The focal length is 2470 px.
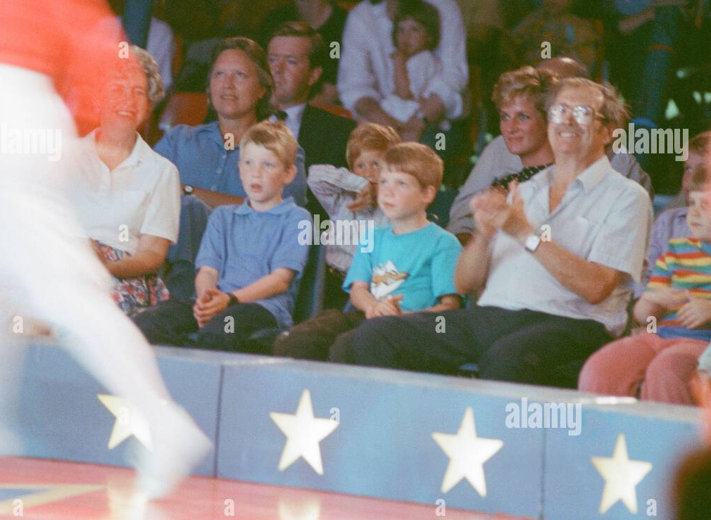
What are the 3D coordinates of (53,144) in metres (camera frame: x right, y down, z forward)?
(-0.70, -0.27, 5.69)

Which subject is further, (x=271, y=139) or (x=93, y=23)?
(x=271, y=139)

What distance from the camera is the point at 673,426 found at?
6.16m

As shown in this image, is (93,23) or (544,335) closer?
(93,23)

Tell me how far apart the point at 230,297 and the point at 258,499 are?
76.3 inches

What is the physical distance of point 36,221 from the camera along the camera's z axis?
222 inches

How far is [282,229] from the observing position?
8.83m

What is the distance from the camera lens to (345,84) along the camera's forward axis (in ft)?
33.1

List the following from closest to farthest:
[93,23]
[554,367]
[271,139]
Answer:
[93,23] < [554,367] < [271,139]

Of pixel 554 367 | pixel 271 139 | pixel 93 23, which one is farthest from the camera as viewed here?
pixel 271 139

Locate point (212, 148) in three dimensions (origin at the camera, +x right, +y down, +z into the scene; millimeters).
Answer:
(-555, -436, 9630)

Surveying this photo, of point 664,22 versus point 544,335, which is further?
point 664,22

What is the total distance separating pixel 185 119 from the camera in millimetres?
10512

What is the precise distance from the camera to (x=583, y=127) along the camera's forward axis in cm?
793

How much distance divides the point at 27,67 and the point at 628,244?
2.50 meters

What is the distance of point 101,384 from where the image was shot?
7.68m

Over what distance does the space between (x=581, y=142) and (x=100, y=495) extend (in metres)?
2.19

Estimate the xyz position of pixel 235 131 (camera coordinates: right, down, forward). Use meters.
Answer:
(-0.47, -0.50, 9.62)

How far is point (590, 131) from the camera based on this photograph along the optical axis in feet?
26.0

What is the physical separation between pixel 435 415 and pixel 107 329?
1637mm

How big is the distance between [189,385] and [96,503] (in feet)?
3.95

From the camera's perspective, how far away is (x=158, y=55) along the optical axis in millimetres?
10863

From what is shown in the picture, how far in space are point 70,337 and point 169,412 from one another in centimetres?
229
